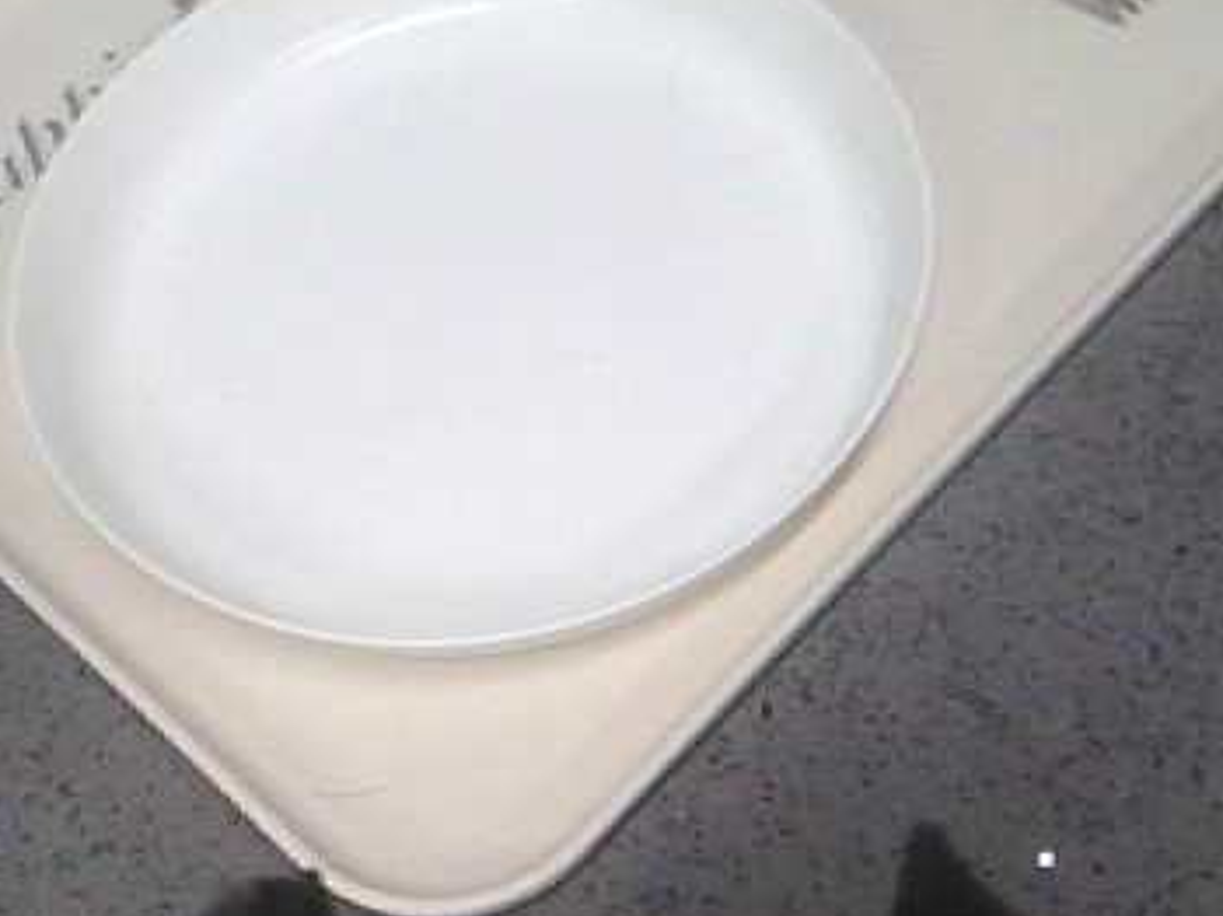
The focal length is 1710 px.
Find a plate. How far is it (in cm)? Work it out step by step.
Position in the image: (476, 281)
Edges: (15, 279), (927, 279)
Apparent size = 927 − 15 = 912 px
True size ≈ 18.4 cm
Depth = focal length × true size ÷ apparent size = 1710 × 18.4 ÷ 912 = 34.5 cm
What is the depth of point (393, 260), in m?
0.363
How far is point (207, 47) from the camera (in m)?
0.380
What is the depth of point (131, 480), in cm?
33.6
